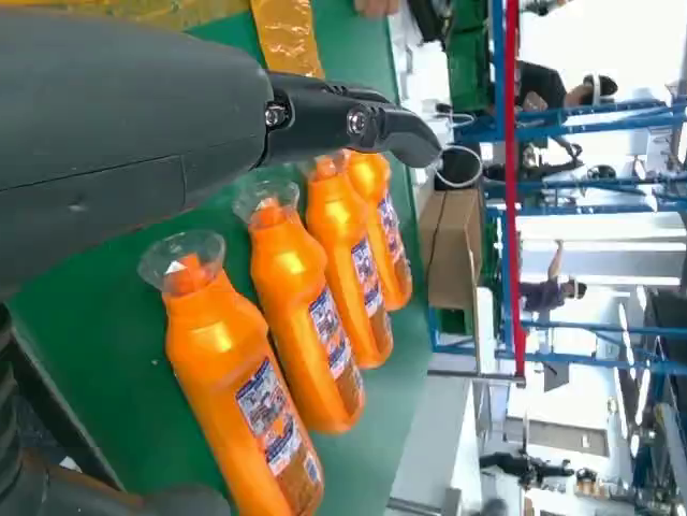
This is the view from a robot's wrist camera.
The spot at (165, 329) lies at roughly 0.370 metres from the camera.
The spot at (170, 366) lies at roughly 0.376 metres from the camera.
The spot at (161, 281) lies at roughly 0.331 metres from the camera.
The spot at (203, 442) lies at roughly 0.414 metres from the camera.
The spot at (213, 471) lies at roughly 0.426 metres from the camera.
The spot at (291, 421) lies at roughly 0.420 metres from the camera.
